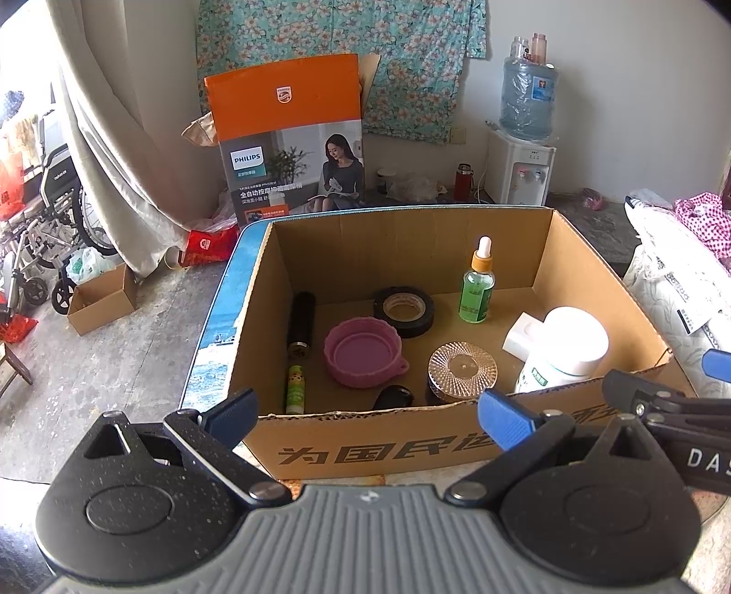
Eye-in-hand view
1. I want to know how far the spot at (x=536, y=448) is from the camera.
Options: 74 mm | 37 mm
74 mm
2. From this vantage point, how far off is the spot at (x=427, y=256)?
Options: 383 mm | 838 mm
383 mm
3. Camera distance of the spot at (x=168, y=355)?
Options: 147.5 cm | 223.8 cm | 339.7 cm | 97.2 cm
97.2 cm
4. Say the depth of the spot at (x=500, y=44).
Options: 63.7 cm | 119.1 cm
119.1 cm
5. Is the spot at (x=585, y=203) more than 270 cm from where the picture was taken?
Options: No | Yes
No
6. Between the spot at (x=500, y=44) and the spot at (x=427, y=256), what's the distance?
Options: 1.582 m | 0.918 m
1.582 m
